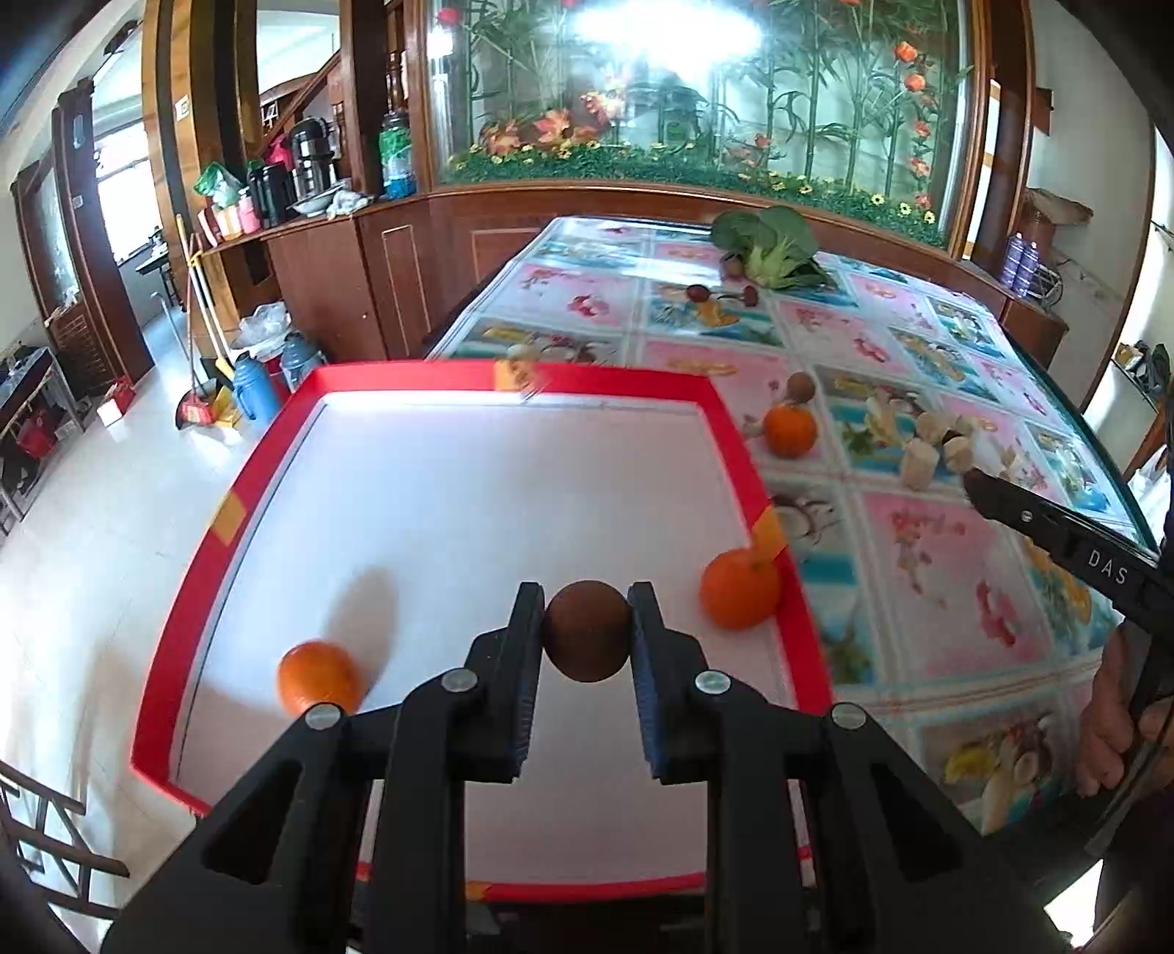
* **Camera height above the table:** 16.4 centimetres
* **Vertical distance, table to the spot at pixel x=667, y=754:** 8.9 centimetres
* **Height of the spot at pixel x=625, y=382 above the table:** 1.6 centimetres
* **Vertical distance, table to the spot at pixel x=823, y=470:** 0.0 centimetres
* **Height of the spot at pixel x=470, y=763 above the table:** 8.4 centimetres
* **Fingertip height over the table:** 4.7 centimetres
